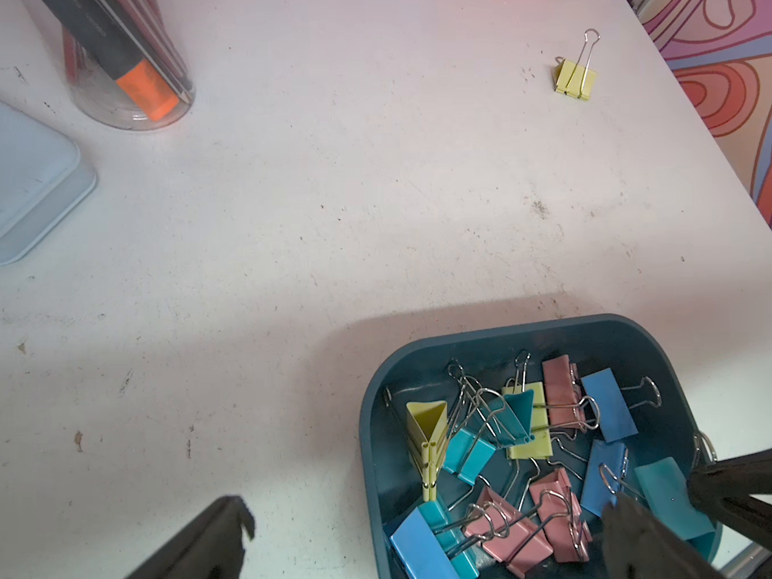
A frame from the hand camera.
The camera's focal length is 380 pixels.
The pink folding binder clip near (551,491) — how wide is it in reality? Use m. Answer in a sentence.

The physical width of the pink folding binder clip near (551,491) comes out to 0.030 metres.

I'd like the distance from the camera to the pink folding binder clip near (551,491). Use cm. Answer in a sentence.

The range from the camera to the pink folding binder clip near (551,491) is 25.6 centimetres.

